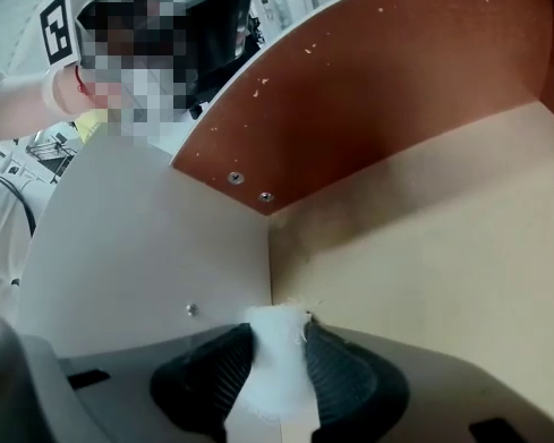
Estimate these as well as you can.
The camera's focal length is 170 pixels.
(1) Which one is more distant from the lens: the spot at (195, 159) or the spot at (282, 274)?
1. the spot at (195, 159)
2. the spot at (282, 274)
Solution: 2. the spot at (282, 274)
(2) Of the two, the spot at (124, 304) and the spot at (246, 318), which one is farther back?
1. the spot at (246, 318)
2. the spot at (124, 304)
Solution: 1. the spot at (246, 318)
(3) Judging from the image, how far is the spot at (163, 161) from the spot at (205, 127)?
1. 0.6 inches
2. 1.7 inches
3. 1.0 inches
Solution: 2. 1.7 inches
